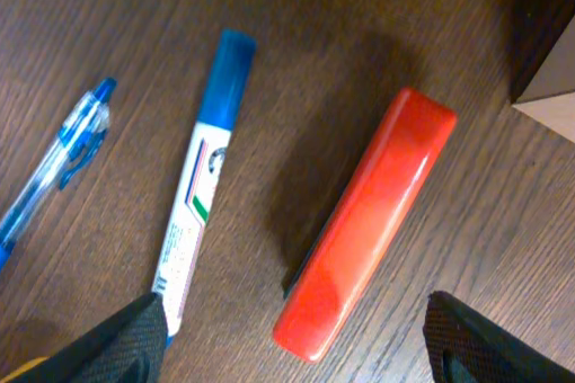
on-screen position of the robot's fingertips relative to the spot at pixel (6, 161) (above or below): below
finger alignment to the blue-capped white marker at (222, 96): left by 3.0 centimeters, up by 3.8 centimeters
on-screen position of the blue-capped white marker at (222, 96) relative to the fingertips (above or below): above
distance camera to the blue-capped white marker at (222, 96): 14.7 centimeters
